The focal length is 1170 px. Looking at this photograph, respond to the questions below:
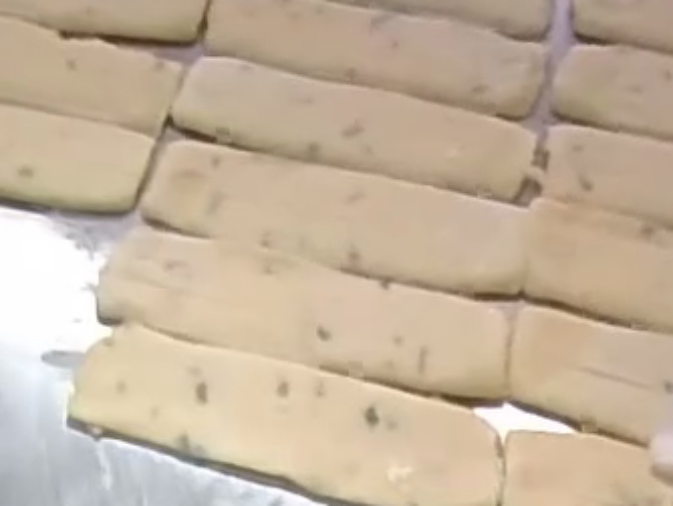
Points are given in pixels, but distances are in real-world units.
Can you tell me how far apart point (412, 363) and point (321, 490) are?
0.241ft

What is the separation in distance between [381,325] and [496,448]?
7.8 cm

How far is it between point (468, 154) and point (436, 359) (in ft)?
0.385

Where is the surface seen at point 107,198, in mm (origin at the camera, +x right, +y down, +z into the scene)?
(-118, -28, 594)

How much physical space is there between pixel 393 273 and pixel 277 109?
0.116 m

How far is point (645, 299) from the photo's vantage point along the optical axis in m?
0.575

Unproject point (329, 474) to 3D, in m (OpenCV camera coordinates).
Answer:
(-0.003, 0.098, 0.516)

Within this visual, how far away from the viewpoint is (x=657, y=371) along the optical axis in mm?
553

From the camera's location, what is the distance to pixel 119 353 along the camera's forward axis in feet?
1.776

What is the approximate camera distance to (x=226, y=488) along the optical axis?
0.516m

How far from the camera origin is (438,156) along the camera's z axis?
0.602 meters

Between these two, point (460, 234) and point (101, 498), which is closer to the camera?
point (101, 498)

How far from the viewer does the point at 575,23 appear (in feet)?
2.193

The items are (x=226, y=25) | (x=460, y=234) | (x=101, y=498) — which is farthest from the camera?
(x=226, y=25)

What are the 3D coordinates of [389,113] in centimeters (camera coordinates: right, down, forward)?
(2.8, -7.3, 61.5)

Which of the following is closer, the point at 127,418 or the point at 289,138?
the point at 127,418

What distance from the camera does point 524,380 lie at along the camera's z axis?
1.784 ft

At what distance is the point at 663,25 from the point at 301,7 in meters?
0.201

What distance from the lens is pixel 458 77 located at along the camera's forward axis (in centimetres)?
63.4

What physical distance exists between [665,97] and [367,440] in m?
0.258

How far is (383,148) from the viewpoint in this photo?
605mm

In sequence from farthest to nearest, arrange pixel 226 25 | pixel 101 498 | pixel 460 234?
pixel 226 25
pixel 460 234
pixel 101 498

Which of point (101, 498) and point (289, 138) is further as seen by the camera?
point (289, 138)
